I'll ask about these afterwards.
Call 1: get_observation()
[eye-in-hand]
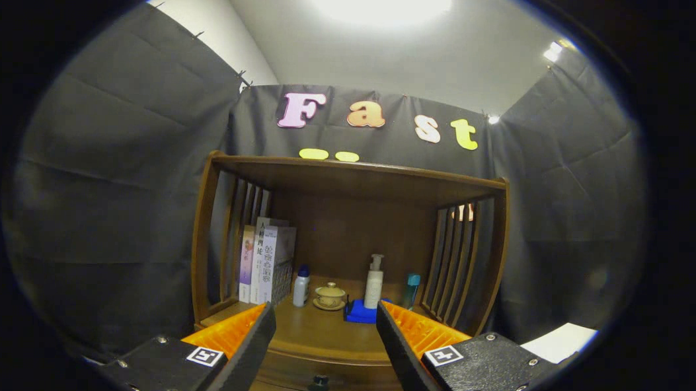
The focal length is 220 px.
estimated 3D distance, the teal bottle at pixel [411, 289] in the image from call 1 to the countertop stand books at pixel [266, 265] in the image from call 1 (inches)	15.4
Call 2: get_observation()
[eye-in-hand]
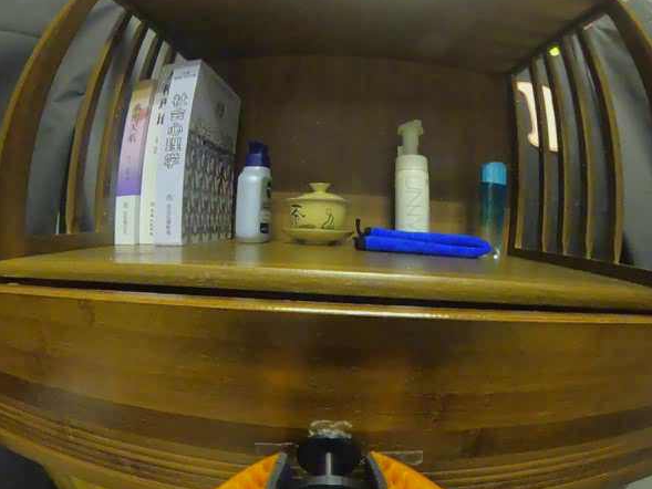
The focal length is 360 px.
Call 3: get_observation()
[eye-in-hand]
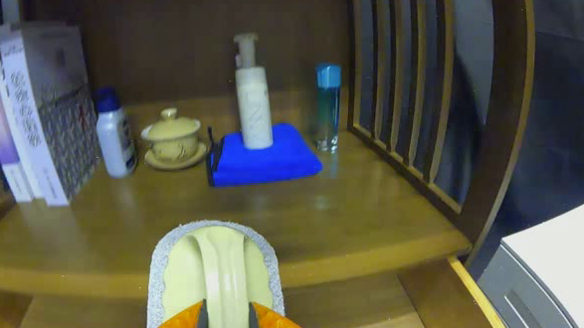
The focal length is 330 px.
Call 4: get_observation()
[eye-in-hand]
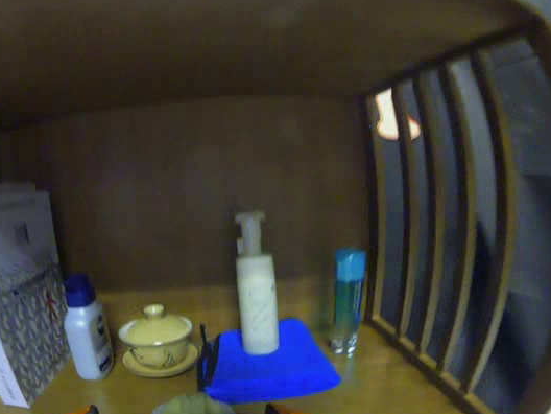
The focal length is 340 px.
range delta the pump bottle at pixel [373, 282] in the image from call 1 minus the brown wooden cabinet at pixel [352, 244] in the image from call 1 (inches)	-4.2
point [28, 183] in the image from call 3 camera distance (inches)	12.8
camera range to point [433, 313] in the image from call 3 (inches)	11.8
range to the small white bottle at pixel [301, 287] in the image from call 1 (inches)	19.6
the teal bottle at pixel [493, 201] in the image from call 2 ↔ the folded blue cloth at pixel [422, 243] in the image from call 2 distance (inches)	6.0
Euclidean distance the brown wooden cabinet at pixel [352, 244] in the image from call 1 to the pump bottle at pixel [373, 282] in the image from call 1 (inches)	6.1
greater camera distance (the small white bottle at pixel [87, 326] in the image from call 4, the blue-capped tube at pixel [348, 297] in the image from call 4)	blue-capped tube
